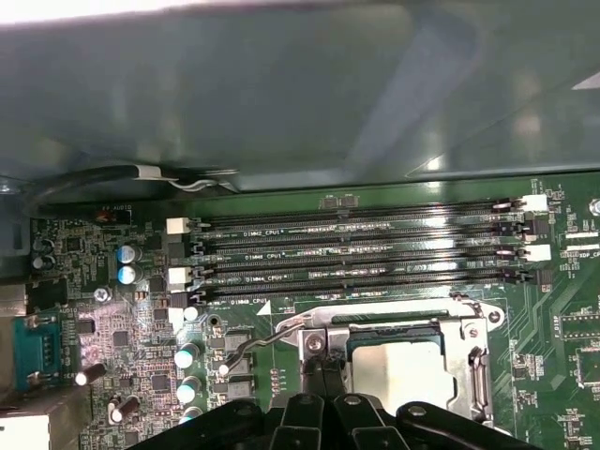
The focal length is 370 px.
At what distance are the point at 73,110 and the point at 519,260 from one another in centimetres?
16.8

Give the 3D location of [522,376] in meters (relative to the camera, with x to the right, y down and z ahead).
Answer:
(0.102, 0.067, 0.168)

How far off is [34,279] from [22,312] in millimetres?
17

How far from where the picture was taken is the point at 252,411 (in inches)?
3.90

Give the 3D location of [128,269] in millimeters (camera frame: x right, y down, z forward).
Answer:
(-74, 17, 161)

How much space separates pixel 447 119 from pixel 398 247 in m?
0.090

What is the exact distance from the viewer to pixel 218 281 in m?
0.167

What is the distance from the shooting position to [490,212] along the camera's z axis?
0.546 feet

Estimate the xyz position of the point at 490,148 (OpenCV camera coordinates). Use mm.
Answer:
(61, -26, 117)

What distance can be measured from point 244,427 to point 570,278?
0.529ft

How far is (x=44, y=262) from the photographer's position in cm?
16.6

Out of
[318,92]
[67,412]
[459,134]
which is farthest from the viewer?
[67,412]

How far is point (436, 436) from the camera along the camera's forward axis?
9.4cm

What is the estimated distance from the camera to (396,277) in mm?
168

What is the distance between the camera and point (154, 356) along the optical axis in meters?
0.169

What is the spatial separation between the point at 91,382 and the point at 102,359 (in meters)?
0.011

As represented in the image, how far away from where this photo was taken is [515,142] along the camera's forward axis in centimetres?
11.0

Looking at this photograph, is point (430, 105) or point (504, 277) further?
point (504, 277)

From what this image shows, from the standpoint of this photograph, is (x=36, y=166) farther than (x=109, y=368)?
No

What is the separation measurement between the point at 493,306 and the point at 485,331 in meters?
0.013

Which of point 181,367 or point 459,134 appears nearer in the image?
point 459,134

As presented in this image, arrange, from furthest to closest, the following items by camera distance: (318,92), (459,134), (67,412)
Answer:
(67,412) → (459,134) → (318,92)

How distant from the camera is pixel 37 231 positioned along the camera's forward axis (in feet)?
0.555
